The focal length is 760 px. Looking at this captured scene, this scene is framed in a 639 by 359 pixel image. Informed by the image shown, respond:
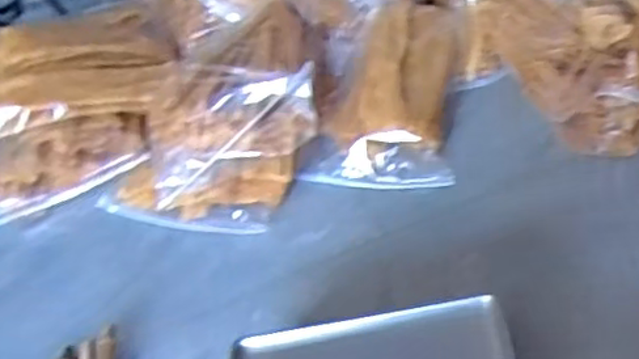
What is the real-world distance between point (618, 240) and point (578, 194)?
0.11m

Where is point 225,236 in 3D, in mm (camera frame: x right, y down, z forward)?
(-138, 90, 1212)

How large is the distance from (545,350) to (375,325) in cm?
23.1

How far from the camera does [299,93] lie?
1174 mm

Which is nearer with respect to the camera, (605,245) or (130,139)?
(605,245)

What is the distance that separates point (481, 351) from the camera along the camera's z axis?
820 millimetres

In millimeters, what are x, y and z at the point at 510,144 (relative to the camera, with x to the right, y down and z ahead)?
(312, -58, 1215)

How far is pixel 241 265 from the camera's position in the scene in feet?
3.99

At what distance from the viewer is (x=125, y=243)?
1.21 metres

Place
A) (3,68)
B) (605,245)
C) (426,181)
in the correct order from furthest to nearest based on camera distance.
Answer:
(3,68)
(426,181)
(605,245)

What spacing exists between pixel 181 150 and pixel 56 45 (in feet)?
1.04

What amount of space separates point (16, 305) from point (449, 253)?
63.5 centimetres

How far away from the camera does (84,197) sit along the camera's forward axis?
4.278ft

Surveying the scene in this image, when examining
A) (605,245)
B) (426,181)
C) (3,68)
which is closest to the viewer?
(605,245)

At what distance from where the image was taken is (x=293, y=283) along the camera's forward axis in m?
1.12

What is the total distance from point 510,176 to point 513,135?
9.6 cm

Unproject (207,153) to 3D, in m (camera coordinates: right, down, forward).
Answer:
(-0.159, -0.035, 1.188)

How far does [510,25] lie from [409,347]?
629mm

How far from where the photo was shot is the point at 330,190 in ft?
4.04

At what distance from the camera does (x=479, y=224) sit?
108.3cm

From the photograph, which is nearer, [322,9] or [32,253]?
[32,253]

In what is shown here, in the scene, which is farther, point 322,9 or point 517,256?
point 322,9

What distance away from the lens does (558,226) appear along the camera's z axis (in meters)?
1.06
